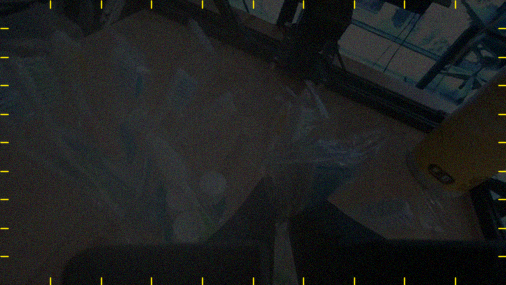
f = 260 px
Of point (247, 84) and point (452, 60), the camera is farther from point (452, 60).
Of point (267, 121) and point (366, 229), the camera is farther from point (267, 121).
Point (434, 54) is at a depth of 259.3 centimetres.
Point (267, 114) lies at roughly 43.3 centimetres from the camera.
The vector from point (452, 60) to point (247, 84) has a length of 235.9 centimetres.
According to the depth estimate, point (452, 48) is 205.5 centimetres from the camera.
